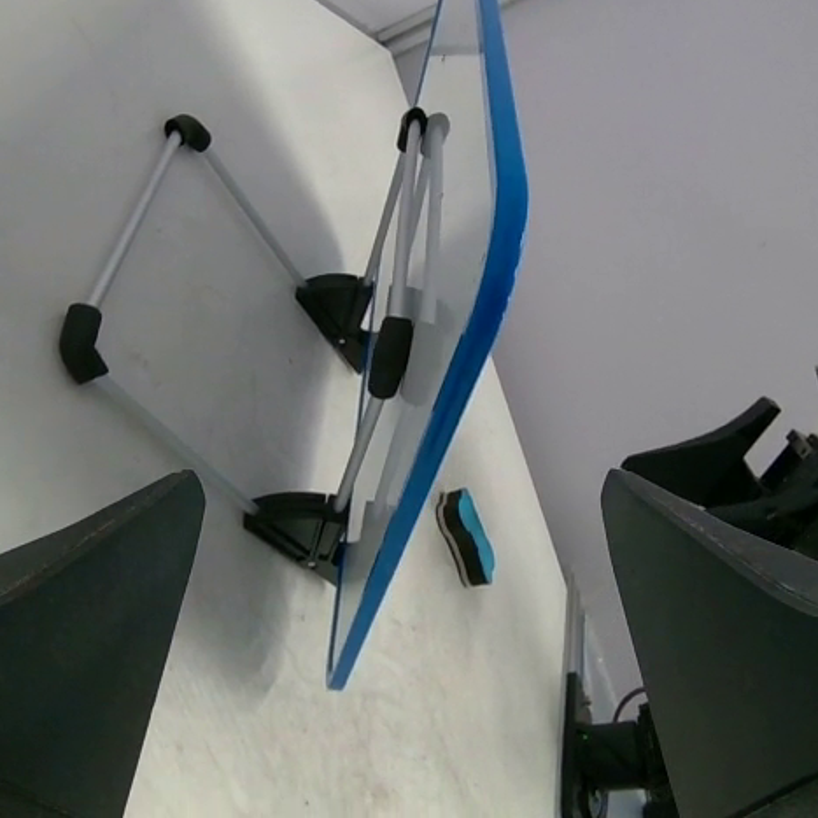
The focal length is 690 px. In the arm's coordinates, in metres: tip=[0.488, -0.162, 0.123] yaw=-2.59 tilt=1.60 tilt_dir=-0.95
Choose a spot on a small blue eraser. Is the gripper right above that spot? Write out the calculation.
Small blue eraser: pixel (459, 521)
Where the gripper would land: (37, 592)
Offset right in the picture ≈ 0.287 m
Offset up in the picture ≈ 0.195 m
Picture right, in the arm's axes = (cos(yaw), sin(yaw)) = (cos(-2.59), sin(-2.59)) = (-0.852, -0.524)
Picture up, in the arm's axes = (-sin(yaw), cos(yaw)) = (0.524, -0.852)
Move = offset right × picture right + offset up × picture up = 0.287 × (-0.852, -0.524) + 0.195 × (0.524, -0.852) = (-0.142, -0.317) m
Target = tip + move = (0.488, -0.162) + (-0.142, -0.317) = (0.346, -0.479) m
Distance to move = √((-0.142)² + (-0.317)²) = 0.347 m
Lined up (within 0.02 m)? 0.347 ≥ 0.02, so no
